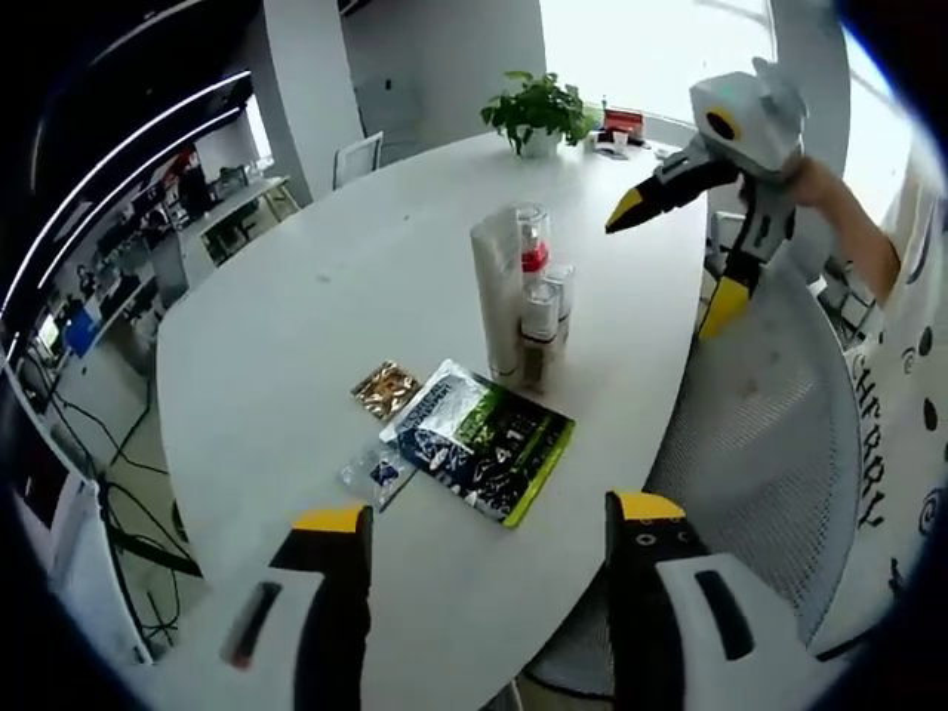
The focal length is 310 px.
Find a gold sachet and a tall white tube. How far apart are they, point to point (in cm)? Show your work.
Gold sachet: at (385, 390), depth ≈ 34.0 cm
Tall white tube: at (496, 289), depth ≈ 22.1 cm
Offset in the image plane ≈ 14.7 cm
Depth offset = 34.0 - 22.1 = 11.9 cm
Straight-line distance = √(offset in the image plane² + depth offset²) = √(14.7² + 11.9²) = 18.9 cm
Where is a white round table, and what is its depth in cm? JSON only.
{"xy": [326, 282], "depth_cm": 51.6}
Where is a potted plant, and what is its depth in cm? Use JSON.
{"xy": [536, 107], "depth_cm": 75.9}
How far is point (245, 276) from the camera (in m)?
0.623
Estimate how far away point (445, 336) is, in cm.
38.5
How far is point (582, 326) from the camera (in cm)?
37.2
